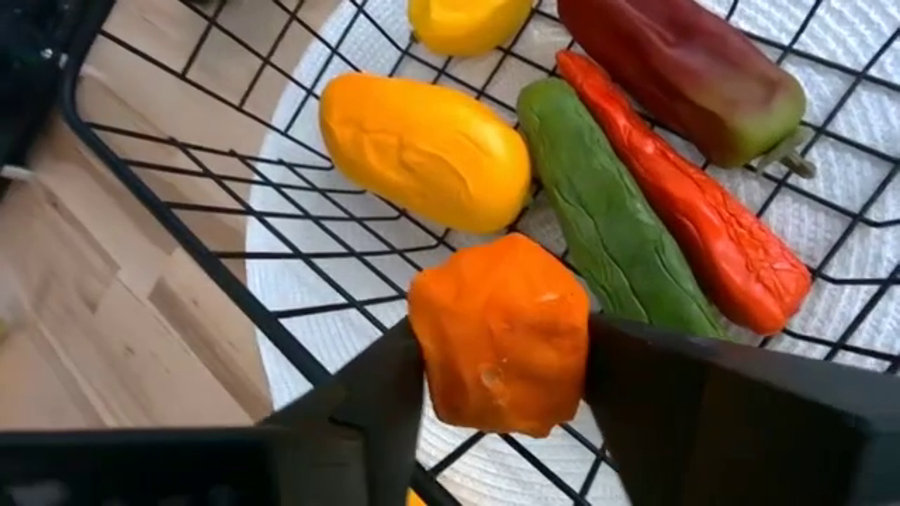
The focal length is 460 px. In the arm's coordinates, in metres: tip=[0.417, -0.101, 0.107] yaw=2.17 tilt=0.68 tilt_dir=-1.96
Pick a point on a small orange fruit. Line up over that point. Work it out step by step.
Small orange fruit: at (501, 333)
Spot straight below the gripper: (504, 330)
Error right in the picture ≈ 0.006 m
Error up in the picture ≈ 0.000 m
Picture right, in the arm's axes = (cos(yaw), sin(yaw)) = (cos(2.17), sin(2.17)) = (-0.564, 0.826)
Picture up, in the arm's axes = (-sin(yaw), cos(yaw)) = (-0.826, -0.564)
Move = error right × picture right + error up × picture up = 0.006 × (-0.564, 0.826) + 0.000 × (-0.826, -0.564) = (-0.003, 0.005) m
Goal = tip + move = (0.417, -0.101) + (-0.003, 0.005) = (0.414, -0.096) m
Length of the move = √((-0.003)² + 0.005²) = 0.006 m
Lined up before the move (within 0.02 m)? 0.006 < 0.02, so yes
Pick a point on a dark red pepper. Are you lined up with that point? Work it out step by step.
Dark red pepper: at (686, 73)
Spot straight below the gripper: (504, 330)
Error right in the picture ≈ 0.051 m
Error up in the picture ≈ 0.101 m
Picture right, in the arm's axes = (cos(yaw), sin(yaw)) = (cos(2.17), sin(2.17)) = (-0.564, 0.826)
Picture up, in the arm's axes = (-sin(yaw), cos(yaw)) = (-0.826, -0.564)
Move = error right × picture right + error up × picture up = 0.051 × (-0.564, 0.826) + 0.101 × (-0.826, -0.564) = (-0.112, -0.015) m
Goal = tip + move = (0.417, -0.101) + (-0.112, -0.015) = (0.305, -0.116) m
Length of the move = √((-0.112)² + (-0.015)²) = 0.113 m
Lined up (within 0.02 m)? 0.113 ≥ 0.02, so no
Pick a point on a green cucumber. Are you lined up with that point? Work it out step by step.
Green cucumber: at (606, 224)
Spot straight below the gripper: (504, 330)
Error right in the picture ≈ 0.017 m
Error up in the picture ≈ 0.043 m
Picture right, in the arm's axes = (cos(yaw), sin(yaw)) = (cos(2.17), sin(2.17)) = (-0.564, 0.826)
Picture up, in the arm's axes = (-sin(yaw), cos(yaw)) = (-0.826, -0.564)
Move = error right × picture right + error up × picture up = 0.017 × (-0.564, 0.826) + 0.043 × (-0.826, -0.564) = (-0.045, -0.010) m
Goal = tip + move = (0.417, -0.101) + (-0.045, -0.010) = (0.372, -0.111) m
Length of the move = √((-0.045)² + (-0.010)²) = 0.046 m
Lined up (within 0.02 m)? 0.046 ≥ 0.02, so no
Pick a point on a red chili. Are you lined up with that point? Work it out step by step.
Red chili: at (686, 211)
Spot straight below the gripper: (504, 330)
Error right in the picture ≈ 0.046 m
Error up in the picture ≈ 0.046 m
Picture right, in the arm's axes = (cos(yaw), sin(yaw)) = (cos(2.17), sin(2.17)) = (-0.564, 0.826)
Picture up, in the arm's axes = (-sin(yaw), cos(yaw)) = (-0.826, -0.564)
Move = error right × picture right + error up × picture up = 0.046 × (-0.564, 0.826) + 0.046 × (-0.826, -0.564) = (-0.064, 0.012) m
Goal = tip + move = (0.417, -0.101) + (-0.064, 0.012) = (0.353, -0.089) m
Length of the move = √((-0.064)² + 0.012²) = 0.065 m
Lined up (within 0.02 m)? 0.065 ≥ 0.02, so no
